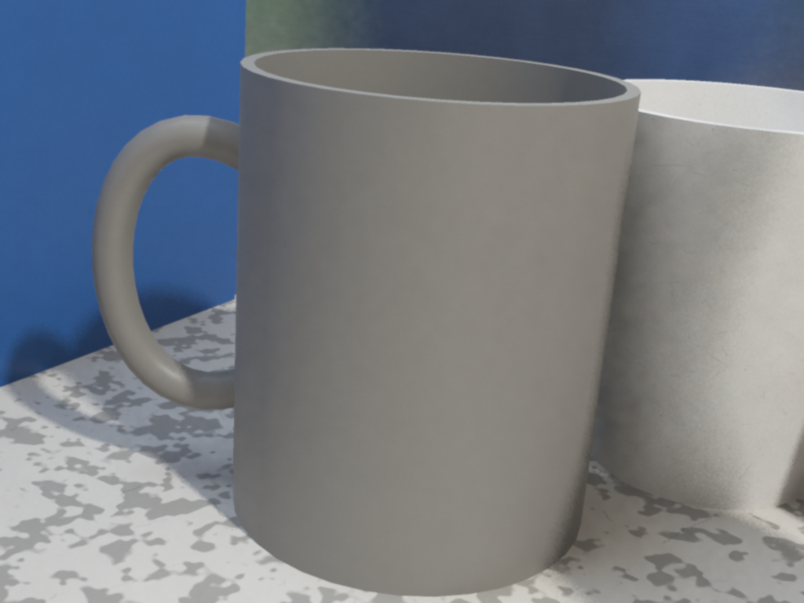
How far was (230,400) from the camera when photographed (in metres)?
0.270

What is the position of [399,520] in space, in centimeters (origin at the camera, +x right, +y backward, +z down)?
(-0.1, -23.3, 4.8)

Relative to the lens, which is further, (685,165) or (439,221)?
(685,165)

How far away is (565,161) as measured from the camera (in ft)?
0.704

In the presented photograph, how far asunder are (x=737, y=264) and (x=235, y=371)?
12.4cm

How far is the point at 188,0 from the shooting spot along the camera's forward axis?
0.360m

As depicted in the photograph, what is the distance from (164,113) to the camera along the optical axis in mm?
362

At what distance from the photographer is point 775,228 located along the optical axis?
0.821 ft

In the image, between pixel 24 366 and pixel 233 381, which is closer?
pixel 233 381

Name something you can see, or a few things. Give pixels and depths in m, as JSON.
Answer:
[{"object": "mug", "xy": [400, 305], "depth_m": 0.217}]

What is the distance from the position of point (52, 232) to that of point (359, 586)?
6.31 inches

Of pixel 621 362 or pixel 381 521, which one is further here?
pixel 621 362

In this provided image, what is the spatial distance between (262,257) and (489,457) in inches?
2.58

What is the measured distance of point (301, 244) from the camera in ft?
0.729

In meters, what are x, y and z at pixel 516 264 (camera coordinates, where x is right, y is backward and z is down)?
(0.023, -0.217, -0.007)

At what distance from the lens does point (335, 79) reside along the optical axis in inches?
11.04

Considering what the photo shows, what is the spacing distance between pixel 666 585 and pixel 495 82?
0.135m

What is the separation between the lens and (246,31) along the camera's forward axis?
622 mm
